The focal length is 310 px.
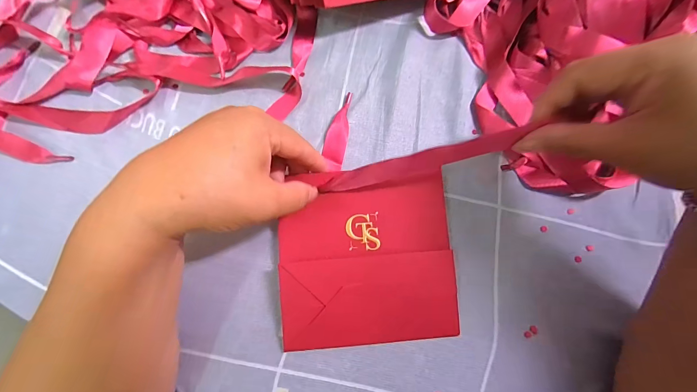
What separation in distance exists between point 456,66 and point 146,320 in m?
0.325

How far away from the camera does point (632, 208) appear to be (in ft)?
0.902

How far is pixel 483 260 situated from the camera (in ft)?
0.867

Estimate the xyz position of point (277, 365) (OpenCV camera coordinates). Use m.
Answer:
(-0.055, 0.132, 0.243)

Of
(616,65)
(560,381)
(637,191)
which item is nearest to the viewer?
(616,65)

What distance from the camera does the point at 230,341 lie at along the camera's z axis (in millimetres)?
248

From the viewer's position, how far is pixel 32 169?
0.933 ft

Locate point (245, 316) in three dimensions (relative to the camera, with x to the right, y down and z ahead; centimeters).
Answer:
(-8.3, 9.8, 25.2)

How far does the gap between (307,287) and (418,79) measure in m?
0.216

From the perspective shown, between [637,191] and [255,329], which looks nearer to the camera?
[255,329]

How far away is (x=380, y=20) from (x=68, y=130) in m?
0.314

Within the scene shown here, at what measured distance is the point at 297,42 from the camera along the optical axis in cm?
30.2

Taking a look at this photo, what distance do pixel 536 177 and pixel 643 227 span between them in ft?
0.320

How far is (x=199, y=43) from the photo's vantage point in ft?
0.986

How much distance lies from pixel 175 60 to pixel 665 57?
358mm

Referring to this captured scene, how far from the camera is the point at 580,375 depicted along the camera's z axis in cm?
24.2

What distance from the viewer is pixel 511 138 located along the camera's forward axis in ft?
0.674

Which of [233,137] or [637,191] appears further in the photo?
[637,191]

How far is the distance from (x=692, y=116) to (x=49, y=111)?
18.15 inches

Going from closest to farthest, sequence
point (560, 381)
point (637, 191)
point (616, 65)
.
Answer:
point (616, 65) < point (560, 381) < point (637, 191)

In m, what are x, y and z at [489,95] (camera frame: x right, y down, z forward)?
(0.133, -0.095, 0.292)

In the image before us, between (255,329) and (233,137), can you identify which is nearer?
(233,137)

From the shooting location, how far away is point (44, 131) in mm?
286
